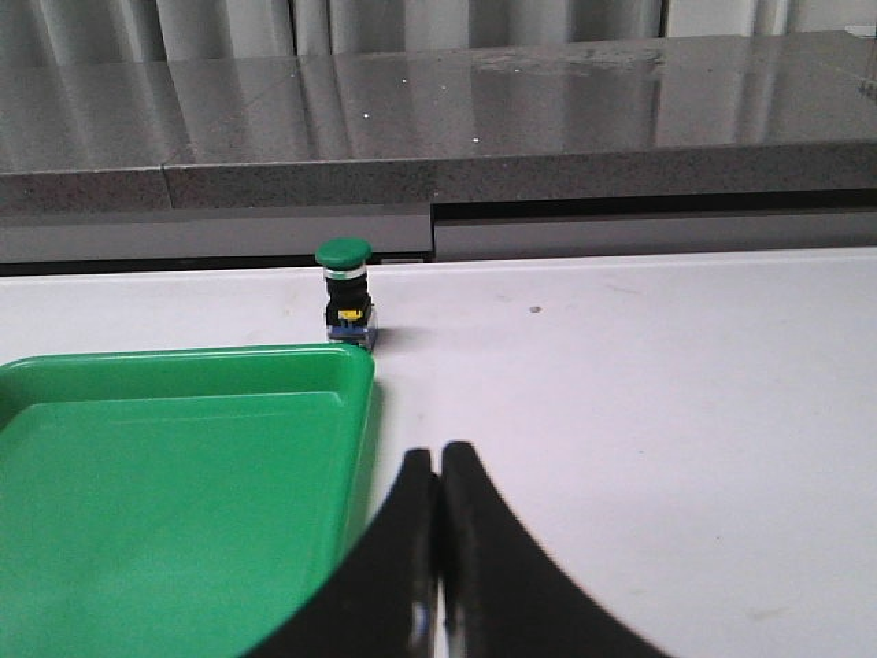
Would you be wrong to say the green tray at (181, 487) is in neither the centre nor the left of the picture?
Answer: yes
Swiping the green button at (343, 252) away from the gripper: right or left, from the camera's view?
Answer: left
